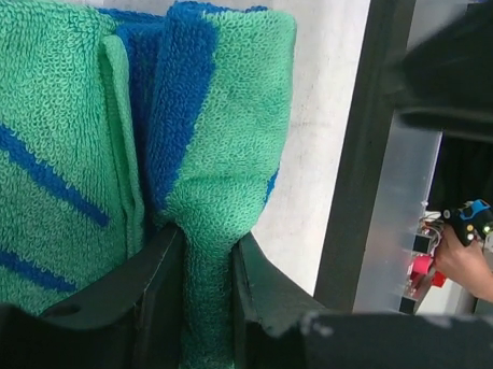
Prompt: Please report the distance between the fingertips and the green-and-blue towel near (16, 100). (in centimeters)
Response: Close to 7.6 centimeters.

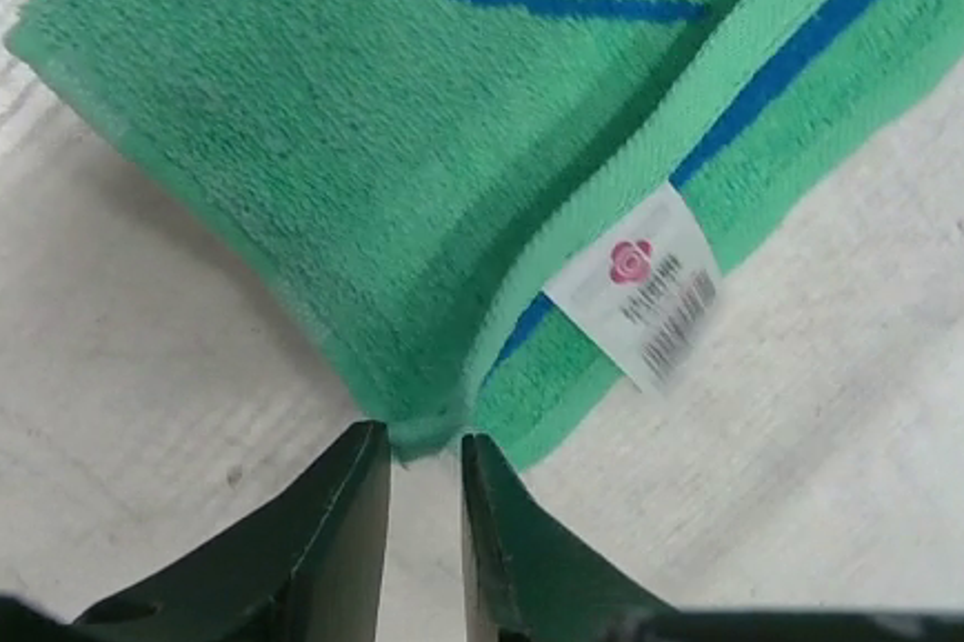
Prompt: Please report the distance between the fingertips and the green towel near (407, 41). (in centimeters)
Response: Close to 7.0 centimeters.

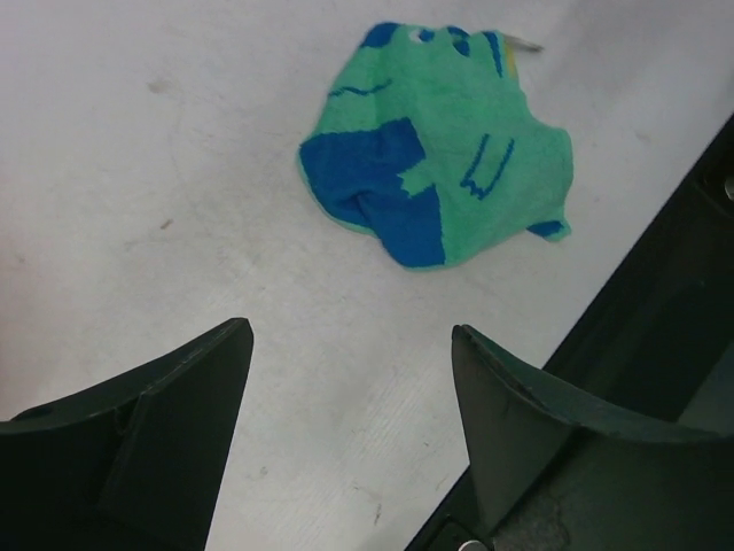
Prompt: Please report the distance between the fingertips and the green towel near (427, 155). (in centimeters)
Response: Close to 30.0 centimeters.

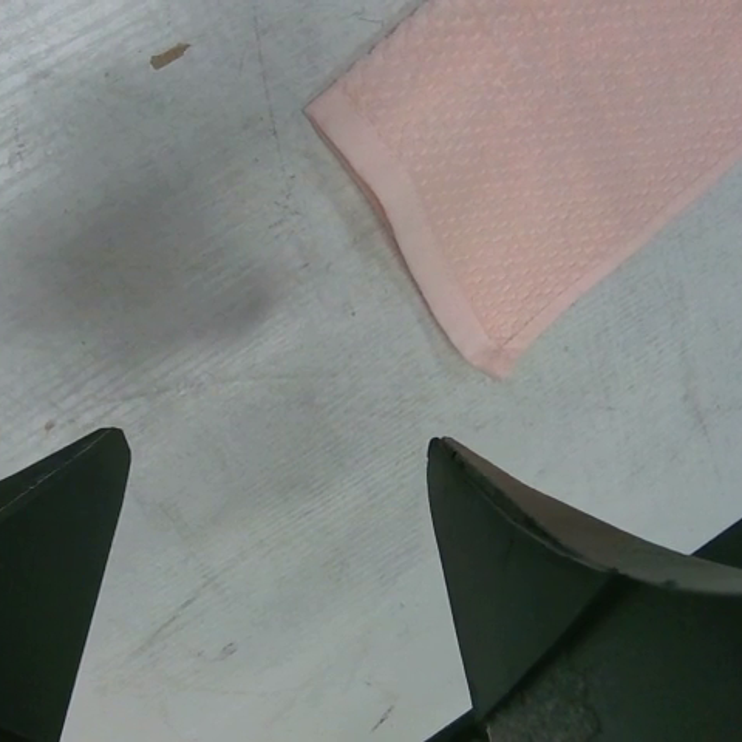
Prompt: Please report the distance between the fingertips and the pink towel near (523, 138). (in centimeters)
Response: Close to 15.2 centimeters.

